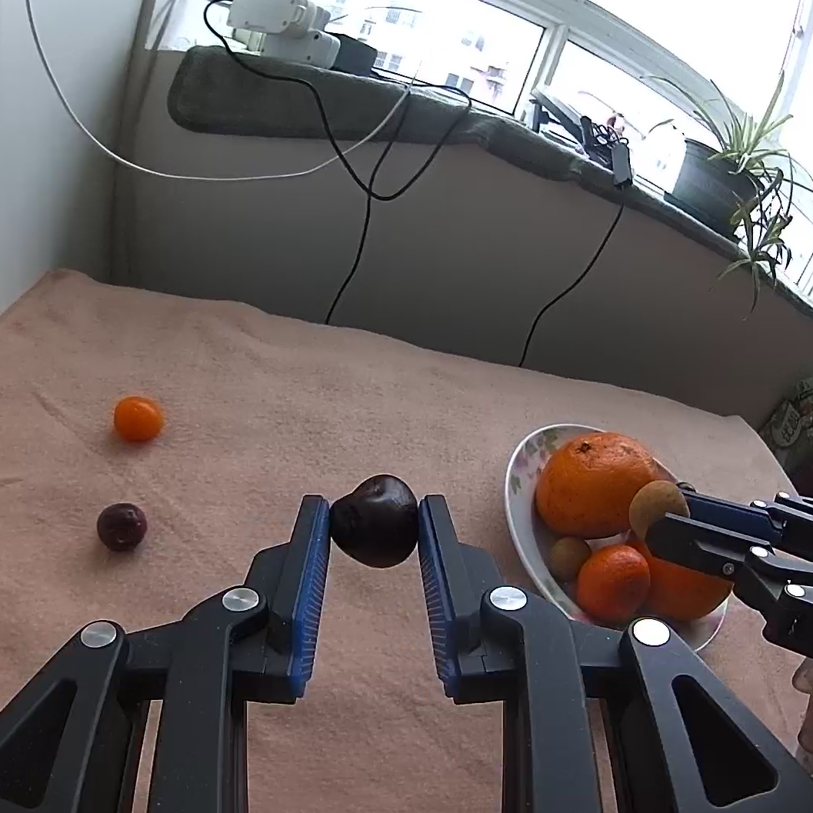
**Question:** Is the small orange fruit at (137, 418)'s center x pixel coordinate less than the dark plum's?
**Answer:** yes

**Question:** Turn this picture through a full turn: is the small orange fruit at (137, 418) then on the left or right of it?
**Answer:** left

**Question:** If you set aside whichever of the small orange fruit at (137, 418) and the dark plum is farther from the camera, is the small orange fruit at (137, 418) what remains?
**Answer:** no

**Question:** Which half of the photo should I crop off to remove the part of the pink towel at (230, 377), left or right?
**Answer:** left

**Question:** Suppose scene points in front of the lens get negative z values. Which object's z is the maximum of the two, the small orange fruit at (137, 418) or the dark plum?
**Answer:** the dark plum

